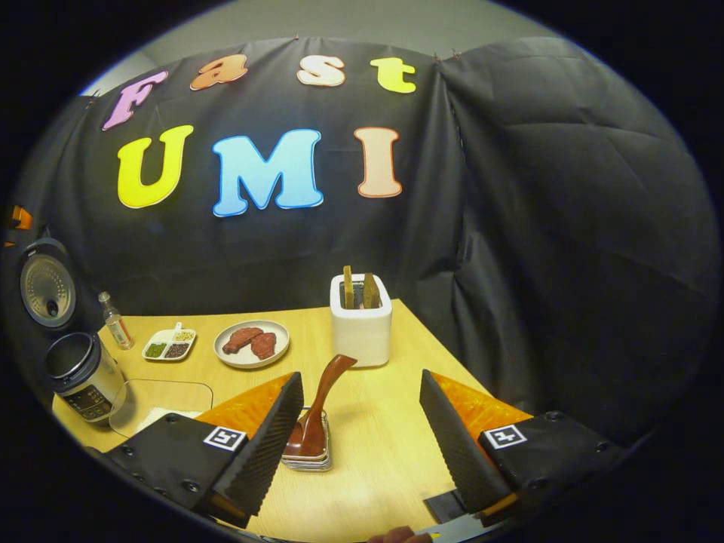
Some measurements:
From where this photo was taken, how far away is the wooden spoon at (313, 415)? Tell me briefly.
The wooden spoon at (313, 415) has a depth from the camera of 249 mm.

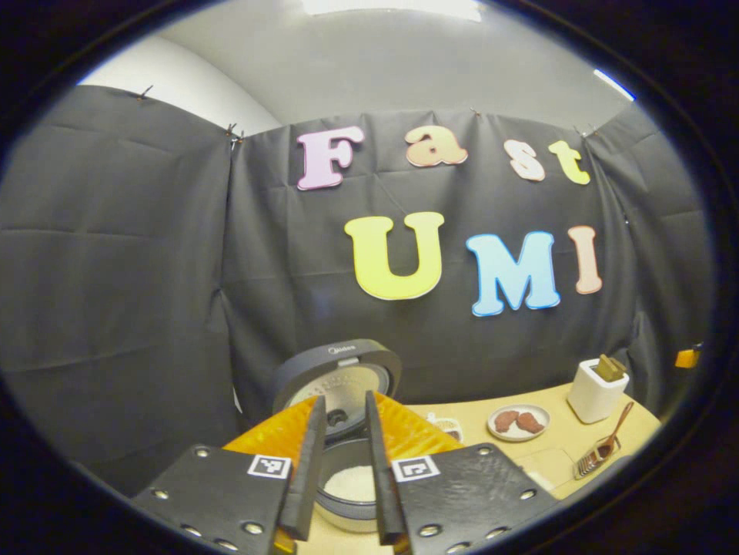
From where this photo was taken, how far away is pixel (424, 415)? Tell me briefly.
Pixel (424, 415) has a depth from the camera of 693 mm.

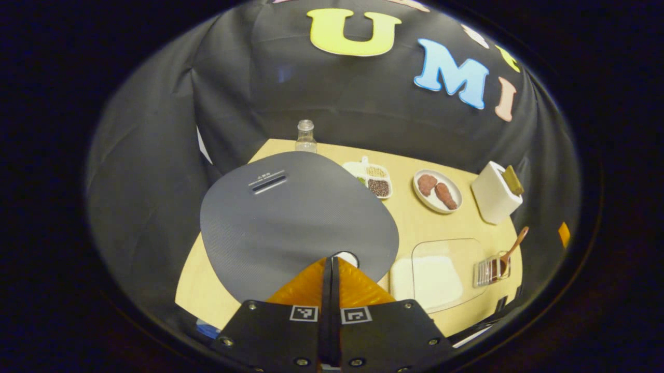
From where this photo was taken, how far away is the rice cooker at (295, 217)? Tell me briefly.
The rice cooker at (295, 217) has a depth from the camera of 158 mm.

